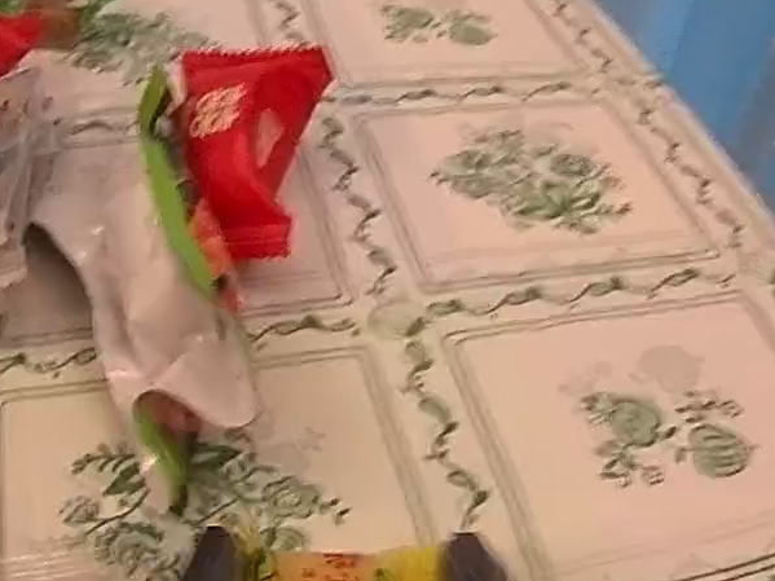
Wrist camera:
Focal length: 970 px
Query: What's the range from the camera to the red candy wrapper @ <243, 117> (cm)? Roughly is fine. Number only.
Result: 23
